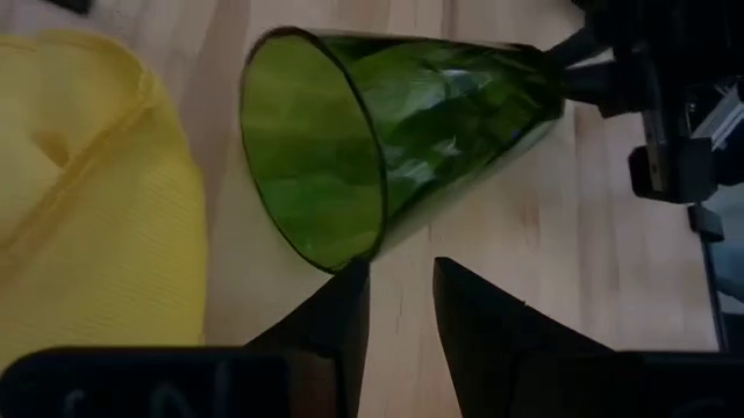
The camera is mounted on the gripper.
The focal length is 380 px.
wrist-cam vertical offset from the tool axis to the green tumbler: up 4.3 centimeters
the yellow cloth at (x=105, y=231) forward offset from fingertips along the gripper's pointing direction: 0.8 centimeters
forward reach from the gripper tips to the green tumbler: 2.1 centimeters
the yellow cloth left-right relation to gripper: left
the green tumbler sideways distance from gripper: left 0.7 centimeters
